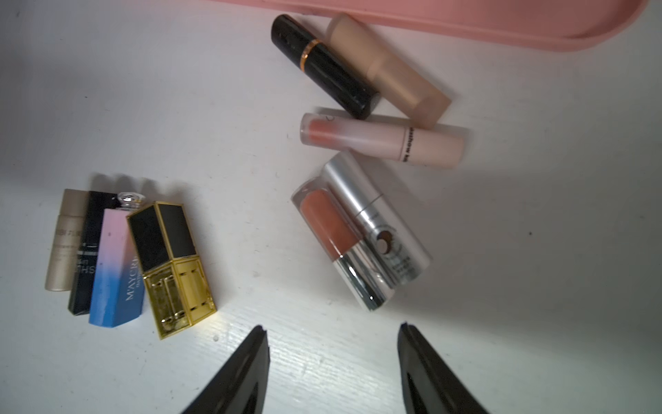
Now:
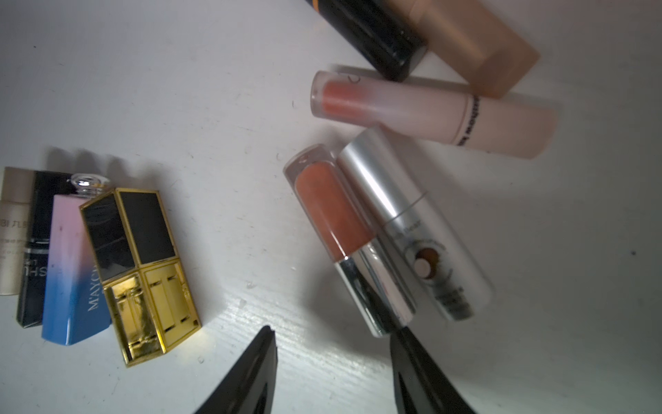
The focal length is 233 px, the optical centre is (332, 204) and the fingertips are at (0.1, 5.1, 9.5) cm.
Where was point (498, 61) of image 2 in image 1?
[426, 104]
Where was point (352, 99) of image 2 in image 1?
[329, 132]
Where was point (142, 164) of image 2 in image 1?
[170, 184]
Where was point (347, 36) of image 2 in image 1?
[325, 88]
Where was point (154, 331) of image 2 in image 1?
[183, 309]
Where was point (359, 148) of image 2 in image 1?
[334, 164]
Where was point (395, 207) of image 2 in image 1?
[360, 204]
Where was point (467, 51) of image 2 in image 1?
[406, 98]
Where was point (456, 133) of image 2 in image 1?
[400, 153]
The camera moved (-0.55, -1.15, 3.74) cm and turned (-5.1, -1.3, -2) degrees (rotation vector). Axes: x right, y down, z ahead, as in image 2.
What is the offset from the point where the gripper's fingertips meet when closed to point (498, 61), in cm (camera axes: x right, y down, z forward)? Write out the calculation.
Same point in image 1: (426, 104)
Lens distortion: small
Corrected for the turn = (426, 104) rotated by (5.1, 1.3, 2) degrees = (440, 81)
Parallax in x = 440 - 498 = -58 px
Pixels from centre = 440 - 332 = 108 px
Depth = (focal length * move right - pixels from centre * move ahead) / parallax = (233 * (-0.55) - 108 * 3.74) / (-58) = (-128.15 - 403.92) / (-58) = -532.07 / (-58) = 9.2 cm
Right of the camera ~ 6.6 cm
Down from the camera ~ -5.3 cm
From the fingertips = (right, down, depth) - fingertips = (6.6, -5.3, 9.2) - (0.1, 5.1, 9.5) = (6.5, -10.4, -0.3) cm
Between the fingers? no
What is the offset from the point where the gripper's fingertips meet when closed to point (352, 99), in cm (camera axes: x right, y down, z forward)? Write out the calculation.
Same point in image 1: (329, 132)
Lens distortion: small
Corrected for the turn = (329, 132) rotated by (5.1, 1.3, 2) degrees = (337, 109)
Parallax in x = 337 - 352 = -15 px
Pixels from centre = 337 - 332 = 5 px
Depth = (focal length * move right - pixels from centre * move ahead) / parallax = (233 * (-0.55) - 5 * 3.74) / (-15) = (-128.15 - 18.7) / (-15) = -146.85 / (-15) = 9.8 cm
Right of the camera ~ 0.8 cm
Down from the camera ~ -4.1 cm
From the fingertips = (right, down, depth) - fingertips = (0.8, -4.1, 9.8) - (0.1, 5.1, 9.5) = (0.7, -9.2, 0.3) cm
Between the fingers? no
